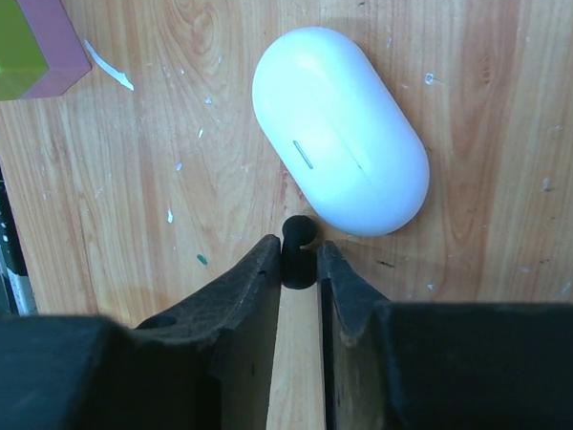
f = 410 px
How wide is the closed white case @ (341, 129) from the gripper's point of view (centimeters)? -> 3.8 cm
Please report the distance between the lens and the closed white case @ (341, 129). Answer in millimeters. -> 114 mm
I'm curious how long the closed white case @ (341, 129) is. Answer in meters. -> 0.066 m
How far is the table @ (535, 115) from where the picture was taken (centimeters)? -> 11.2 cm
